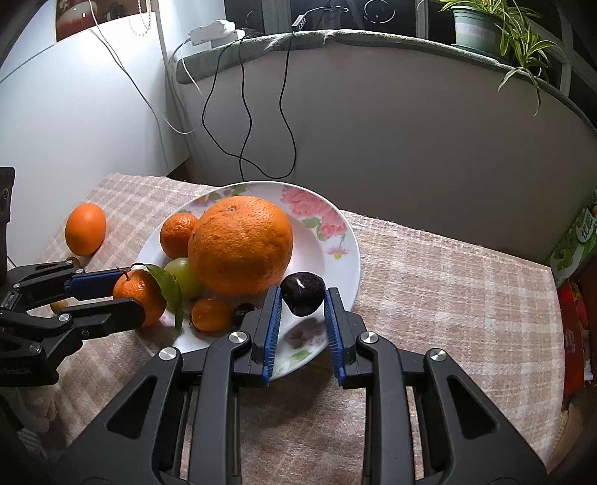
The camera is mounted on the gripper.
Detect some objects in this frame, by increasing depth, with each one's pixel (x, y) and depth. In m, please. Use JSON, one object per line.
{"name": "large orange fruit", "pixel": [240, 245], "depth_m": 0.125}
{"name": "green grape", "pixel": [180, 268], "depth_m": 0.147}
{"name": "large orange fruit", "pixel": [175, 232], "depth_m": 0.156}
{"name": "white floral plate", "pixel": [325, 245], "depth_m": 0.170}

